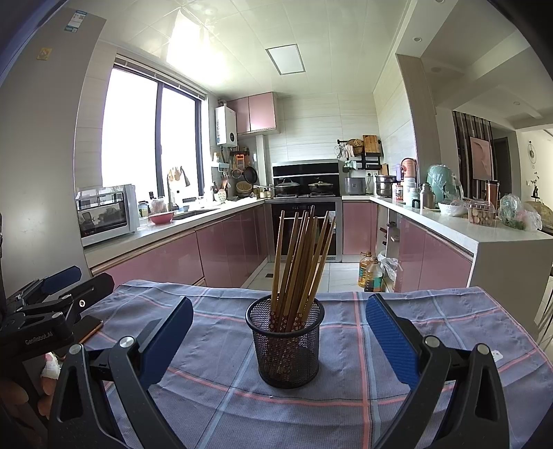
Of the spot at pixel 260,301 and the spot at pixel 274,86, the one sitting further away is the spot at pixel 274,86.
The estimated distance from the spot at pixel 254,267 to the spot at pixel 205,201 is 0.92 m.
Measured from the camera, the spot at pixel 340,223 is 2.35 m away.
The 3D distance between the spot at pixel 340,223 and the spot at pixel 256,152 comes to 1.57 m.
Of the spot at pixel 206,289 and the spot at pixel 256,152, the shallower in depth is the spot at pixel 206,289.
The distance from the camera to the spot at pixel 205,201 is 2.27 m.
From the viewpoint of this photo, the spot at pixel 254,267 is 2.21 m away.
